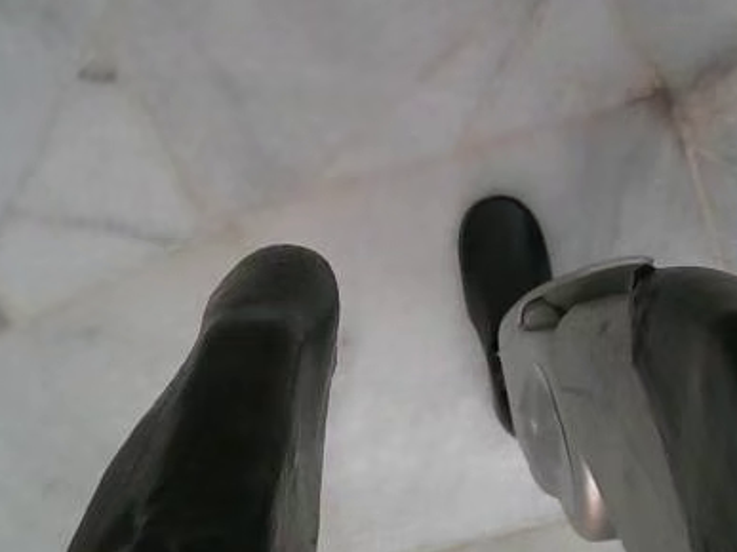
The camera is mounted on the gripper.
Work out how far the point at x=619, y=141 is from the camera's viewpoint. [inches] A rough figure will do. 24
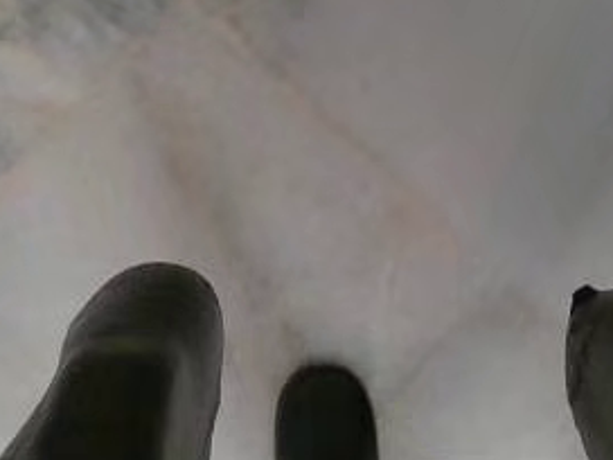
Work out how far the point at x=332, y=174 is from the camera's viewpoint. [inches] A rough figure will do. 26
